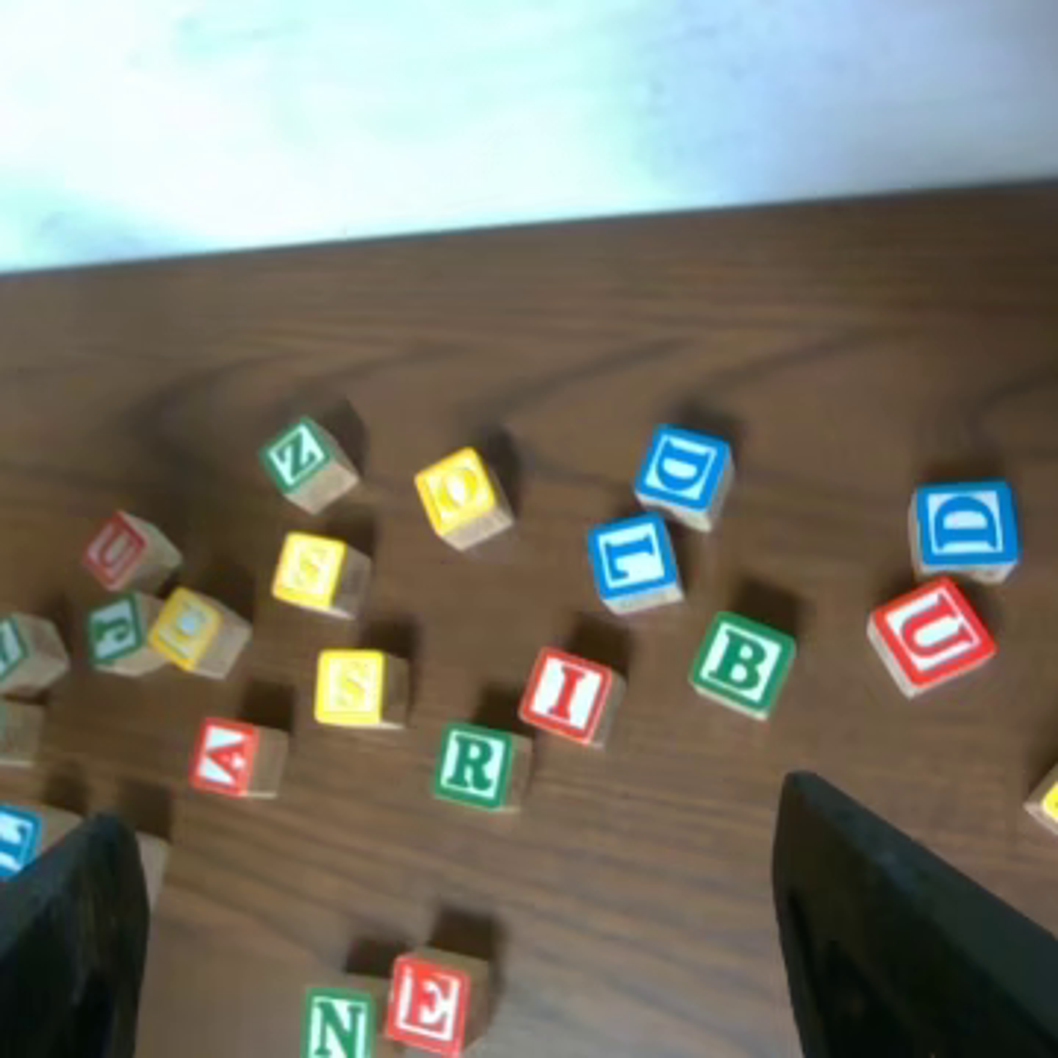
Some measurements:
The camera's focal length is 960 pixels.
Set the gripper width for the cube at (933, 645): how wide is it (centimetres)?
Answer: 3.4 cm
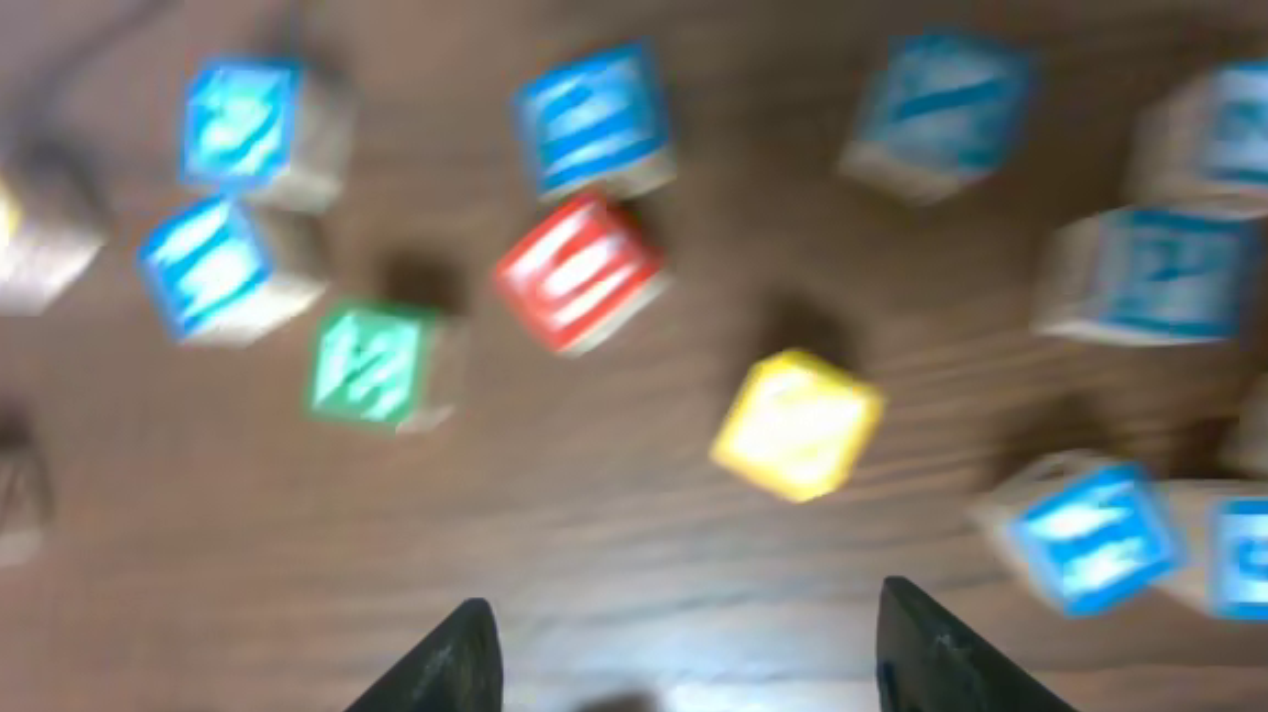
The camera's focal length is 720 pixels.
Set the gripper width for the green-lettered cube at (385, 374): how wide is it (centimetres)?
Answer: 3.9 cm
